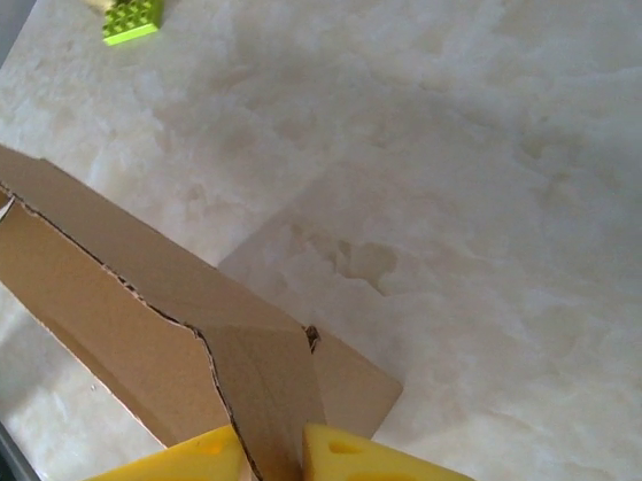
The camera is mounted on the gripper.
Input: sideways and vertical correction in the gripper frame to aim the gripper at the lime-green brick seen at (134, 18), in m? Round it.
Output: left 0.13 and up 0.11
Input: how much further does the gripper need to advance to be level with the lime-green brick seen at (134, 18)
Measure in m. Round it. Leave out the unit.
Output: 0.40
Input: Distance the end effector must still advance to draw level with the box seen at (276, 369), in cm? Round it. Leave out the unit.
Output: 1
